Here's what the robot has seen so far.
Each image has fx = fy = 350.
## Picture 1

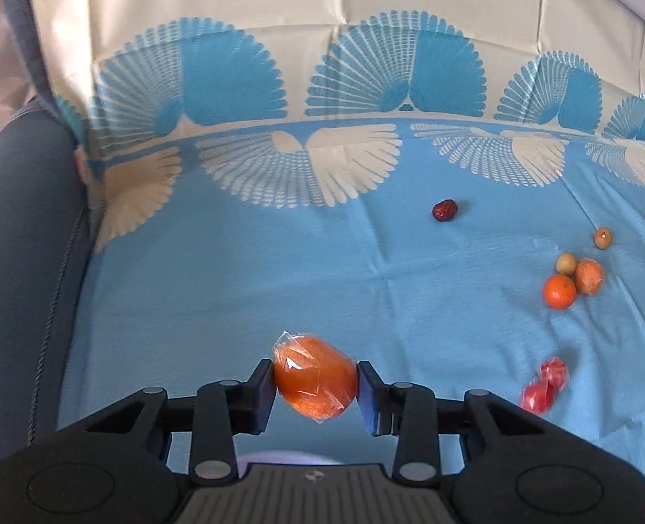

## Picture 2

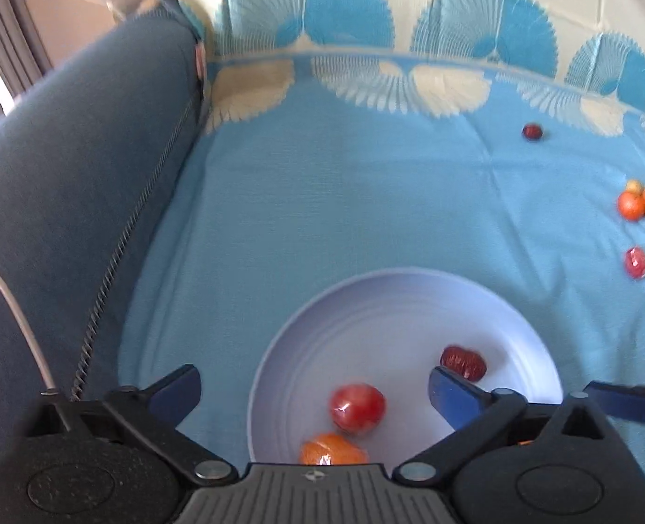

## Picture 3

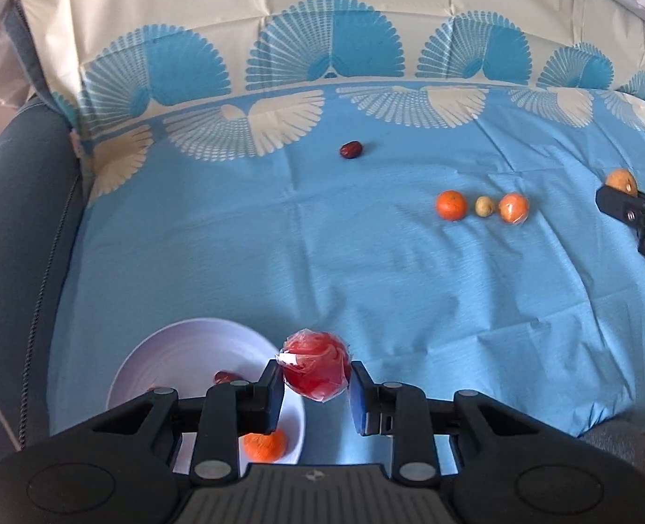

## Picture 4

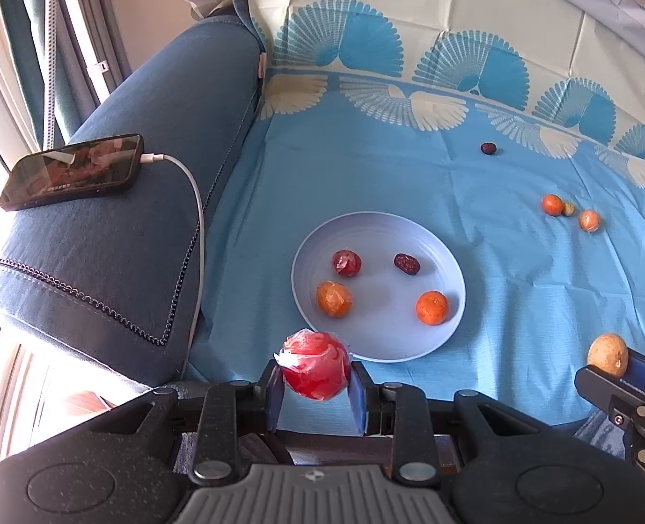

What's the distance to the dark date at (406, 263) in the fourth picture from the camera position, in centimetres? The dark date at (406, 263) in the fourth picture sits 40.1cm from the camera.
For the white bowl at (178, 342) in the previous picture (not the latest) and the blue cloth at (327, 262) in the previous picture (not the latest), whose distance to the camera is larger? Out of the white bowl at (178, 342) in the previous picture (not the latest) and the blue cloth at (327, 262) in the previous picture (not the latest), the one further from the camera is the blue cloth.
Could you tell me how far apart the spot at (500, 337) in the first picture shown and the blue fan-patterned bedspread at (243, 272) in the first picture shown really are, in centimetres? The direct distance between the spot at (500, 337) in the first picture shown and the blue fan-patterned bedspread at (243, 272) in the first picture shown works out to 25.9cm.
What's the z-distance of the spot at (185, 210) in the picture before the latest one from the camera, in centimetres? Seen from the camera, the spot at (185, 210) in the picture before the latest one lies at a depth of 43.6cm.
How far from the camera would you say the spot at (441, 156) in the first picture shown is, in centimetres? The distance from the camera to the spot at (441, 156) in the first picture shown comes out to 43.6cm.
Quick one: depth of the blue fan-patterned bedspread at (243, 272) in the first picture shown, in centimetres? Measured from the camera, the blue fan-patterned bedspread at (243, 272) in the first picture shown is 34.3cm away.
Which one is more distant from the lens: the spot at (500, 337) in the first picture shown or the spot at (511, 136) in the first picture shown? Comparing the spot at (511, 136) in the first picture shown and the spot at (500, 337) in the first picture shown, the more distant object is the spot at (511, 136) in the first picture shown.
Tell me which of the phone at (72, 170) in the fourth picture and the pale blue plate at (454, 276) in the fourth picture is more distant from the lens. Of the phone at (72, 170) in the fourth picture and the pale blue plate at (454, 276) in the fourth picture, the more remote from the camera is the pale blue plate.
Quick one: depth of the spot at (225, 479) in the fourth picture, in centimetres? The spot at (225, 479) in the fourth picture has a depth from the camera of 5.5cm.
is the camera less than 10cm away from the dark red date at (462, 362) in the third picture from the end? No.
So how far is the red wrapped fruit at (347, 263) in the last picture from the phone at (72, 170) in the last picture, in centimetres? From the red wrapped fruit at (347, 263) in the last picture to the phone at (72, 170) in the last picture it is 30.7cm.
